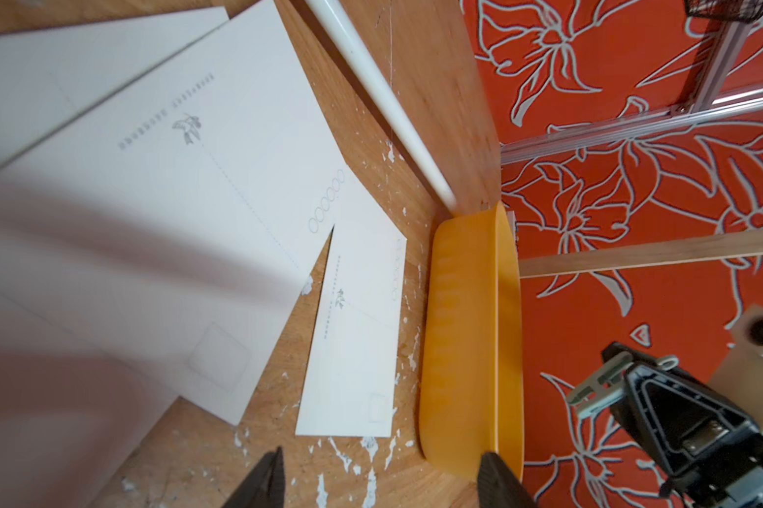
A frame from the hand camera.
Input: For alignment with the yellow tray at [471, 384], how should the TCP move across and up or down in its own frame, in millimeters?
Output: 67 to the right / 91 down
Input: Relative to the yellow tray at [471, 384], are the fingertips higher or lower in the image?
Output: lower
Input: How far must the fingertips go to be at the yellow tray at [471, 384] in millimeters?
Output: 172
